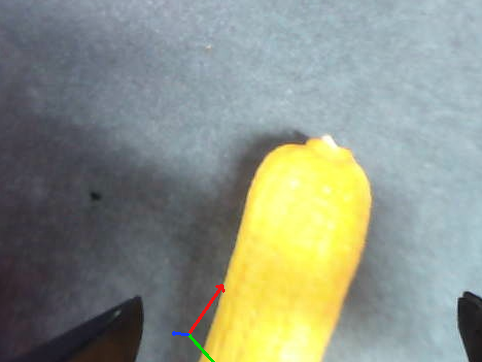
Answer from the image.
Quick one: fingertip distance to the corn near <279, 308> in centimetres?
1.1 centimetres

